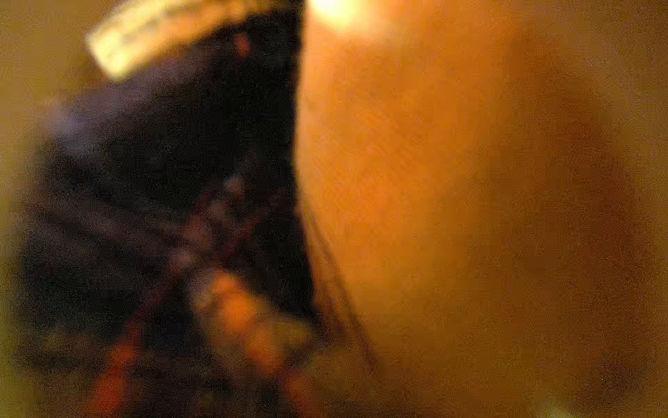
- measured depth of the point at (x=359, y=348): 64 millimetres
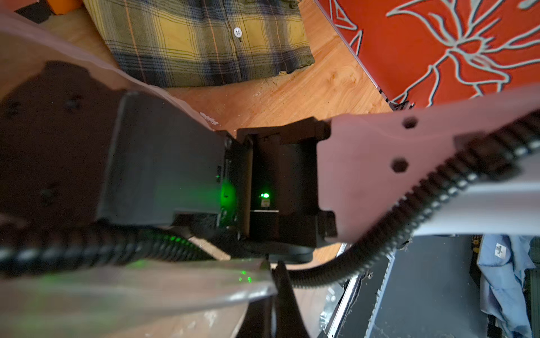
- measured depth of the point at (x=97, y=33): 235 millimetres
